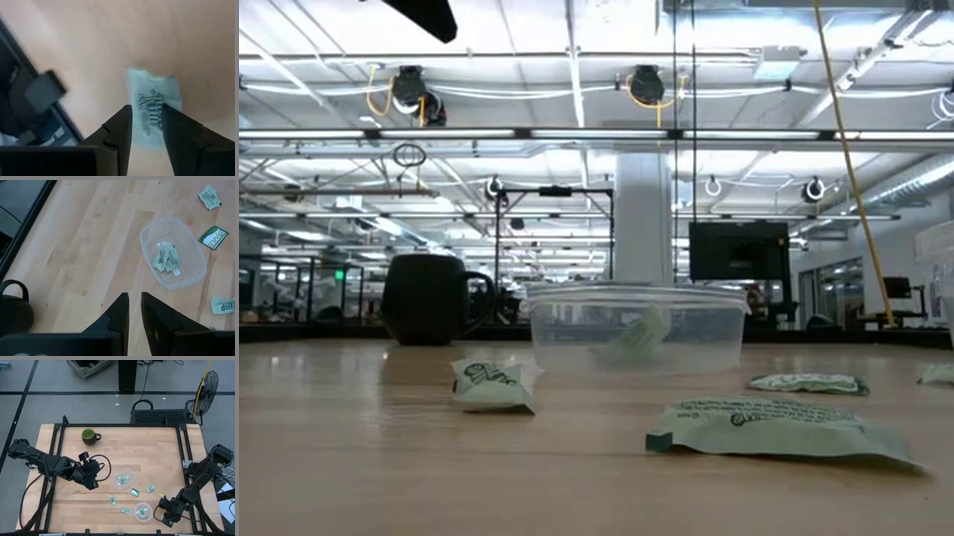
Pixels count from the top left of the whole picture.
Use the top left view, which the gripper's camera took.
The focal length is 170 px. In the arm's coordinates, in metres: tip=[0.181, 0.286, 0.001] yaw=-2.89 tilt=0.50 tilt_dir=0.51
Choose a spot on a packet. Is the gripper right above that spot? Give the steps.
Packet: pixel (152, 92)
Spot straight below the gripper: (149, 107)
Error right in the image ≈ 0.002 m
Error up in the image ≈ 0.012 m
Image right, in the arm's axes = (cos(yaw), sin(yaw)) = (cos(-2.89), sin(-2.89)) = (-0.969, -0.249)
Image up, in the arm's axes = (-sin(yaw), cos(yaw)) = (0.249, -0.969)
Move = error right × image right + error up × image up = 0.002 × (-0.969, -0.249) + 0.012 × (0.249, -0.969) = (0.001, -0.012) m
New position = tip + move = (0.181, 0.286) + (0.001, -0.012) = (0.182, 0.274) m
Length of the move = √(0.001² + (-0.012)²) = 0.012 m
Lined up (within 0.02 m)? 0.012 < 0.02, so yes
